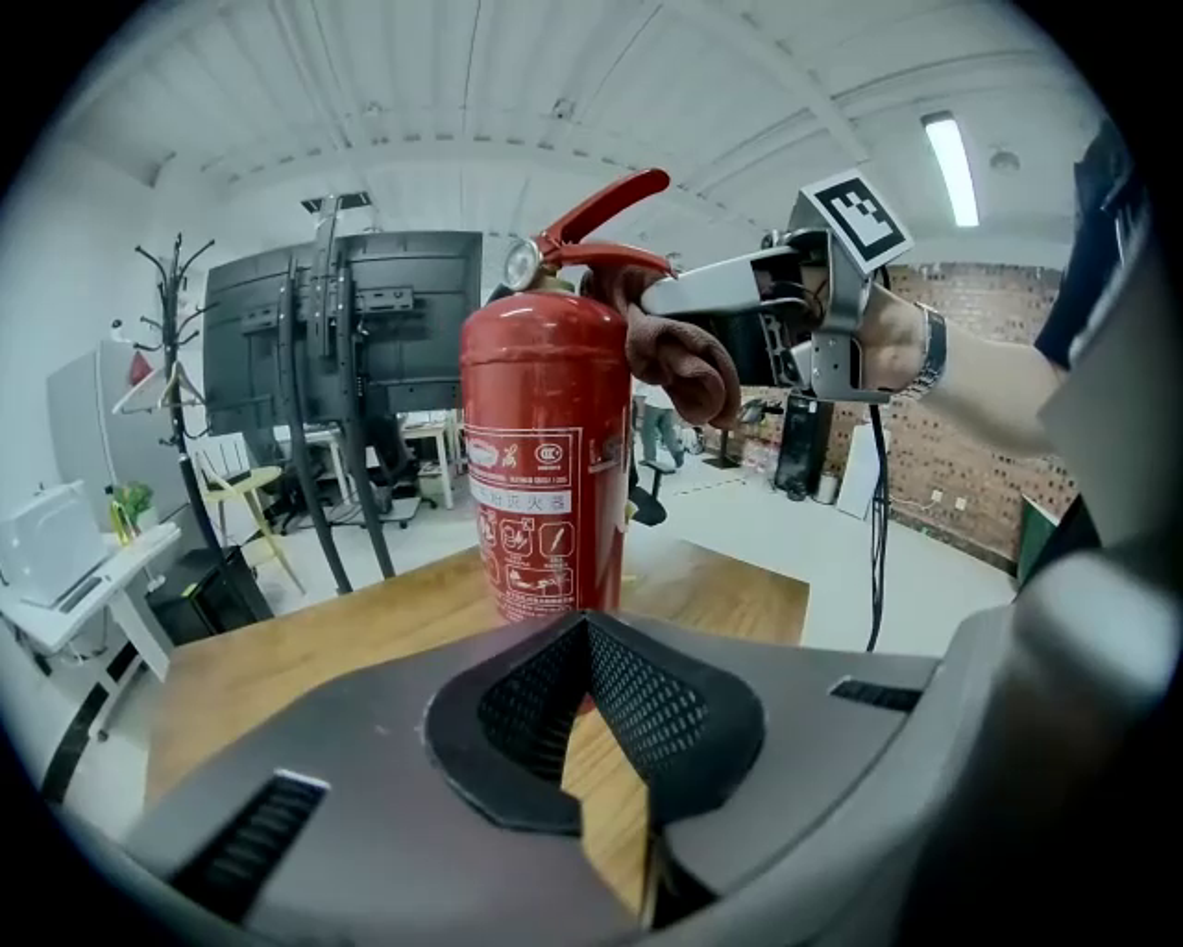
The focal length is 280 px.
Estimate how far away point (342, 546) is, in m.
1.647
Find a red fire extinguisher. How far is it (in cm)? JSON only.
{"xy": [544, 370], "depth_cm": 14.9}
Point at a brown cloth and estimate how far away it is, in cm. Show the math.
Location: (679, 356)
Endpoints: (633, 373), (688, 323)
Apparent size = √((688 - 633)² + (373 - 323)²) = 74 px
Actual size ≈ 4.6 cm
Distance from the camera = focal length · actual size / apparent size = 280 · 4.6 / 74 = 17.4 cm
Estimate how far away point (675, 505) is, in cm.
245.1
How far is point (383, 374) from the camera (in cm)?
84.2
